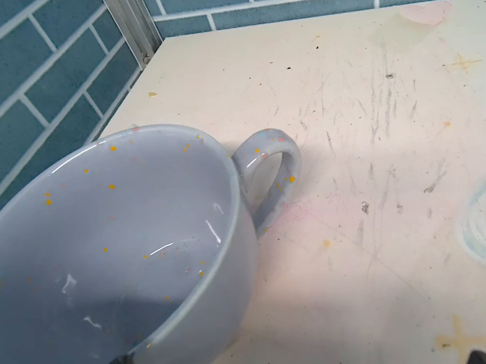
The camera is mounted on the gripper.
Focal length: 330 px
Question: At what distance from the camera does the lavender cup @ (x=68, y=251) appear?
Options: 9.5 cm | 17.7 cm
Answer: 17.7 cm

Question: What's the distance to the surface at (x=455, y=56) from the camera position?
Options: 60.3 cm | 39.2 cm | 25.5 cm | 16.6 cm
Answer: 25.5 cm

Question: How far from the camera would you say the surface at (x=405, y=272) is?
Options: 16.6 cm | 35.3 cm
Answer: 16.6 cm

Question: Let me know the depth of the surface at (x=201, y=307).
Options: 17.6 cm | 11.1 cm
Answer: 11.1 cm

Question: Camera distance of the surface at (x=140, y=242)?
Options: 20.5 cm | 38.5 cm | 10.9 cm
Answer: 20.5 cm

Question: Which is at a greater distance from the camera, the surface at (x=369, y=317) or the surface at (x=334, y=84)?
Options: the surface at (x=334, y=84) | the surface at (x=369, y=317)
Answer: the surface at (x=334, y=84)

